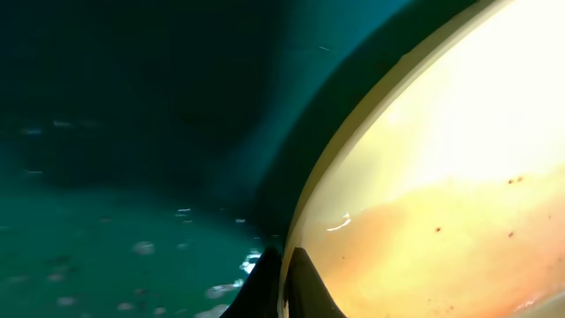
**Question:** Quick one: how much further out is point (535,244) than point (529,41)? Report lengths in mm. Number only.
**Answer:** 38

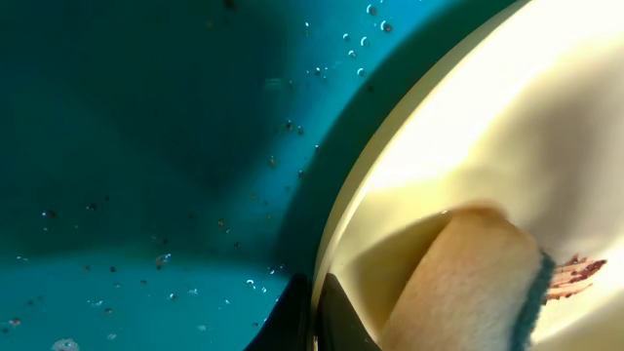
**Question:** Quick one: how much further out is point (265,308) than point (325,316)? Report lengths in mm. Number only.
**Answer:** 36

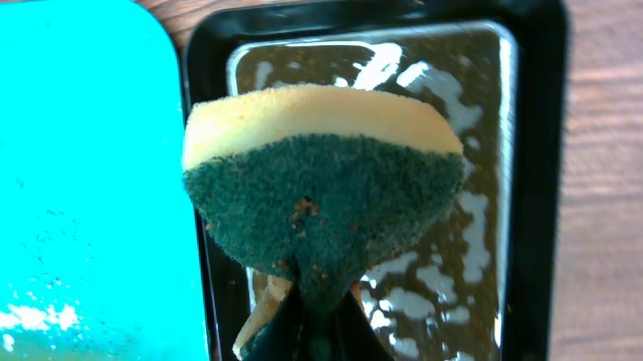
**Question:** Quick one: how much further out is point (471,318) than point (595,18)? Report lengths in mm. Number only.
**Answer:** 36

